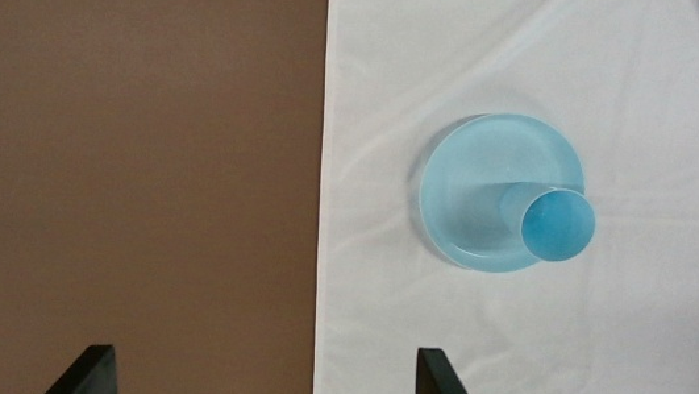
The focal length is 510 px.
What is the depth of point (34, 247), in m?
0.623
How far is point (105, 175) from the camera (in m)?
0.603
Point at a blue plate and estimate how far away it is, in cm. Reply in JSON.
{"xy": [491, 152], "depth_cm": 57.7}
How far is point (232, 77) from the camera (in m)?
0.577
